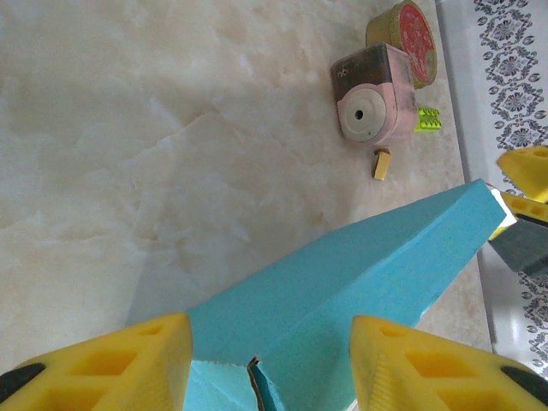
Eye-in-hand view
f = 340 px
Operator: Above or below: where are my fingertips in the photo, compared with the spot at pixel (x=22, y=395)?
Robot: Above
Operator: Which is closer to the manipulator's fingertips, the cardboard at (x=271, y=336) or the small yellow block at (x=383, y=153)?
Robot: The cardboard
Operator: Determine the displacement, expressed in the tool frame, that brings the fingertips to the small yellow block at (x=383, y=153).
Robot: Right: 12.0 cm; down: 3.4 cm; forward: 28.1 cm
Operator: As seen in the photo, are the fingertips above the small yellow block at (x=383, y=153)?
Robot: No
